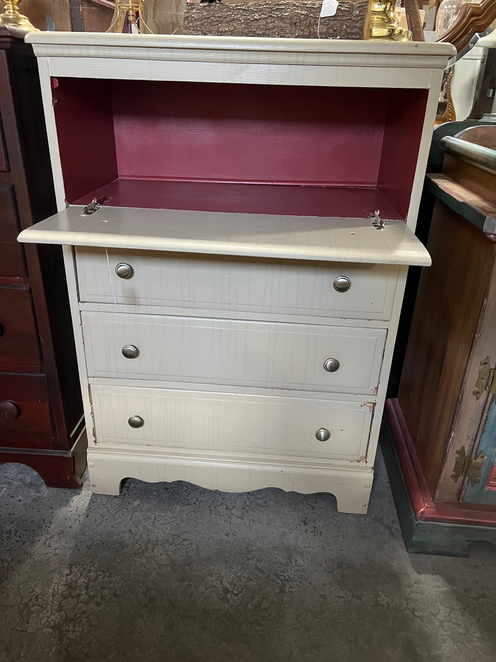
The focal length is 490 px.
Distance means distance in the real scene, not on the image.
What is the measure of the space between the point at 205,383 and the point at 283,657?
0.68 meters

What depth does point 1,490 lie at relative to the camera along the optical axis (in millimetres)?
1578

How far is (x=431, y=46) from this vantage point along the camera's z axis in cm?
102

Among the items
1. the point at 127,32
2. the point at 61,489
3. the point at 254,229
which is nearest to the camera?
the point at 254,229

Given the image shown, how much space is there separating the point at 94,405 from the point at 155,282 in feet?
1.44

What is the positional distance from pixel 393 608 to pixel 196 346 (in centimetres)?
84

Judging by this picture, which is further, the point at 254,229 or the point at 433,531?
the point at 433,531

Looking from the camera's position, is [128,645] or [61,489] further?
[61,489]

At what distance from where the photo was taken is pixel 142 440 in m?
1.46

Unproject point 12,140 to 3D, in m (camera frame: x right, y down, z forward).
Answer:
(-0.56, -0.45, 1.16)

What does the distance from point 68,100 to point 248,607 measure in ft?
4.40

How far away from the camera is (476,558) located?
4.58 ft

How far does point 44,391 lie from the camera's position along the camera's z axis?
1.44 metres

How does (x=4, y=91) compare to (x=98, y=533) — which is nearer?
(x=4, y=91)

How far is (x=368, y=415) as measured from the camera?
4.46 feet

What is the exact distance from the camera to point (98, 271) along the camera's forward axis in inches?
48.8

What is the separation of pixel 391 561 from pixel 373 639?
24 centimetres

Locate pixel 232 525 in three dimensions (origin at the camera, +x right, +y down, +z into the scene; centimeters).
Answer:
(-5, 59, 147)

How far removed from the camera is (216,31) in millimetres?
1166

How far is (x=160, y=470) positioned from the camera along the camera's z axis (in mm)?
1483

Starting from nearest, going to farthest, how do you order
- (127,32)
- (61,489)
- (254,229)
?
(254,229) → (127,32) → (61,489)

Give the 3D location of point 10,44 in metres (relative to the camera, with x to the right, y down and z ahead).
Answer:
(-0.53, -0.63, 1.08)

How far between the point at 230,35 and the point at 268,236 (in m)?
0.51
